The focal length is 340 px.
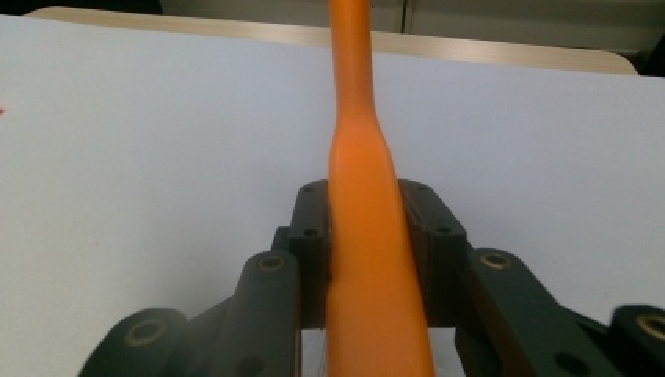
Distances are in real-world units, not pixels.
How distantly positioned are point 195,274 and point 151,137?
129 mm

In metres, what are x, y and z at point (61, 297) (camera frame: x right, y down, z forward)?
(-0.125, 0.051, 0.157)

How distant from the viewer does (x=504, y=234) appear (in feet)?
0.572

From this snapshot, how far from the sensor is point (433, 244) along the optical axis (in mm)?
76

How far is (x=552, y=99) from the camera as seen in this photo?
25.9 cm

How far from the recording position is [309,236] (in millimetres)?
81

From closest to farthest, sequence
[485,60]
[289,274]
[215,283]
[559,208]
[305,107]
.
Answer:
[289,274] < [215,283] < [559,208] < [305,107] < [485,60]

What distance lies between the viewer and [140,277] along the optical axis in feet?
0.535

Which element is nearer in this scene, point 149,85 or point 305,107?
point 305,107

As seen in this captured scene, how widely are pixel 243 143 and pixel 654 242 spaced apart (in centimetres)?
23.7

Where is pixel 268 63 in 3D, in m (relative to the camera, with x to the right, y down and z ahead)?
(-0.059, -0.116, 0.319)

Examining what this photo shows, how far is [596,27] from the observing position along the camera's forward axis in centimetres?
112.5

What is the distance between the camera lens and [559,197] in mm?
191

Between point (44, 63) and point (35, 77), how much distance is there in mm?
31

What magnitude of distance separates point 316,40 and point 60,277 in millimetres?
334

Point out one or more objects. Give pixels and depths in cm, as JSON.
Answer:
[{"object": "long orange plastic brush handle", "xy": [364, 236], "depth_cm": 8.7}]

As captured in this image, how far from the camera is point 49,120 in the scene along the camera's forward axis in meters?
0.266

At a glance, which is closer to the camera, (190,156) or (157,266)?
(157,266)
